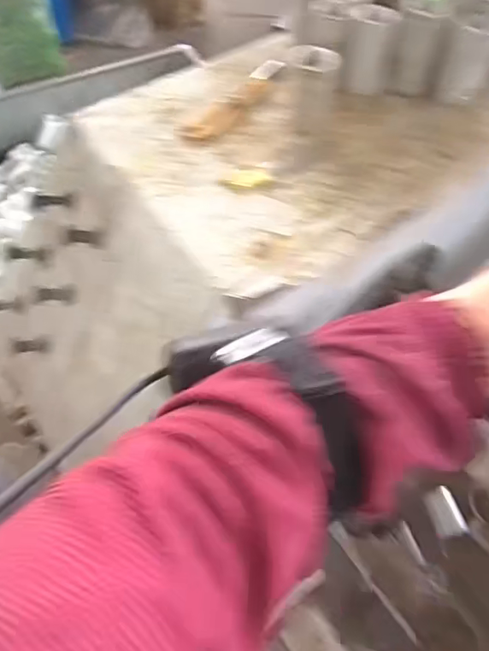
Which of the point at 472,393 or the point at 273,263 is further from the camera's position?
the point at 273,263

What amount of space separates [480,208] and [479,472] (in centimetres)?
27.4

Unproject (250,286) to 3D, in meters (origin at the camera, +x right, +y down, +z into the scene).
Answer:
(0.005, -0.034, 0.444)

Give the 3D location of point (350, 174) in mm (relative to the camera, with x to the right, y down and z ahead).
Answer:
(108, -155, 526)

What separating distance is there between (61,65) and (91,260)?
2.43 metres

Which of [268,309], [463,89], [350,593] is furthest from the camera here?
[350,593]

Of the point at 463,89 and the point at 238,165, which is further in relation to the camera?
the point at 463,89

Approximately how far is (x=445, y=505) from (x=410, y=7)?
1.16 meters

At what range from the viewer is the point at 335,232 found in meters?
0.47

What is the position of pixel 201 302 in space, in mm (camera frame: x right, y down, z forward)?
(-37, -21, 447)

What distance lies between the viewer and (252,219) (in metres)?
0.48

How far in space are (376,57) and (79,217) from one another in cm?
37.4

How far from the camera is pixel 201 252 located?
459 millimetres

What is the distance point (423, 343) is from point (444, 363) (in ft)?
0.04

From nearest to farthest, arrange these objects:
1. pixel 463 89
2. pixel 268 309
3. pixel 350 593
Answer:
pixel 268 309
pixel 463 89
pixel 350 593

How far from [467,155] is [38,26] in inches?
93.48

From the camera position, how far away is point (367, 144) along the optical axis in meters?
0.55

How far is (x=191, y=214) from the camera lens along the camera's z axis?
1.576 ft

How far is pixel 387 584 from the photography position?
4.001ft

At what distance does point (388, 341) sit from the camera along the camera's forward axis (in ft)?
0.74

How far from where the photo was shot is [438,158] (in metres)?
0.55

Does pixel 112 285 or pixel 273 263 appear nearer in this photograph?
pixel 273 263

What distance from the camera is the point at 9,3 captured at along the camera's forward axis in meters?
2.06
